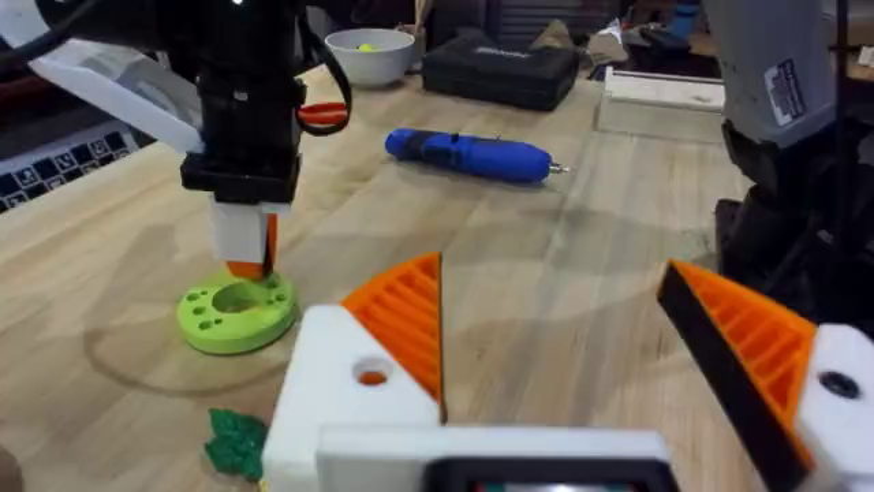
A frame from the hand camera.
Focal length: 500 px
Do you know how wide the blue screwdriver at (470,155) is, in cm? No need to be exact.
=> 4
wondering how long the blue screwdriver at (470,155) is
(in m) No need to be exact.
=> 0.23
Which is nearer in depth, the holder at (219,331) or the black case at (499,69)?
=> holder
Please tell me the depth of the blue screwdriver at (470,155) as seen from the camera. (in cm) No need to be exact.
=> 58
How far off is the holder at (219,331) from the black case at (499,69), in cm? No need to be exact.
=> 59
